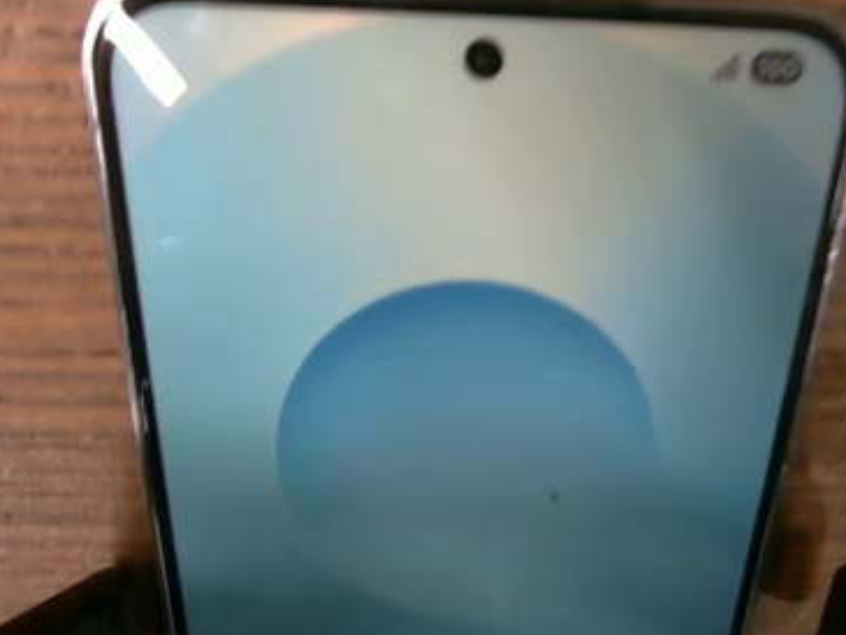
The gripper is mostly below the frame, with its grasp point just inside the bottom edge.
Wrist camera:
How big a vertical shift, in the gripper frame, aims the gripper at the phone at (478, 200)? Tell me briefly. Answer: Around 5.2 cm up, I think.
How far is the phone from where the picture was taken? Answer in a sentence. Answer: The camera is 7.3 cm from the phone.
